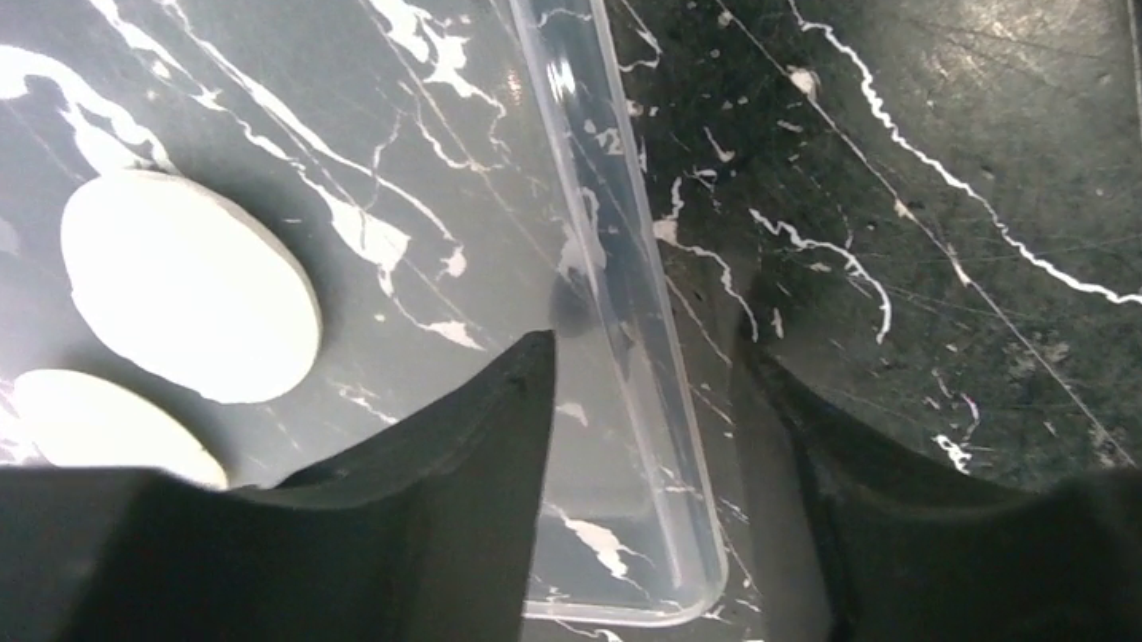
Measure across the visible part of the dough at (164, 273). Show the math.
Actual size ≈ 6.5 cm
Edge pixels: (63, 222), (318, 350)
Size in the image = √((318 − 63)² + (350 − 222)²) = 285 px
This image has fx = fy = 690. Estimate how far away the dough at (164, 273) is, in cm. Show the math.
Depth = focal length × actual size ÷ size in the image = 690 × 6.5 ÷ 285 = 15.7 cm
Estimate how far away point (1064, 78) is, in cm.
10.9
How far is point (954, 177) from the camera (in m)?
0.121
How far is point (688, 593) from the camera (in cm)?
20.4
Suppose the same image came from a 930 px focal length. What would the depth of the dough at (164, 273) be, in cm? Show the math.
Depth = focal length × actual size ÷ size in the image = 930 × 6.5 ÷ 285 = 21.2 cm
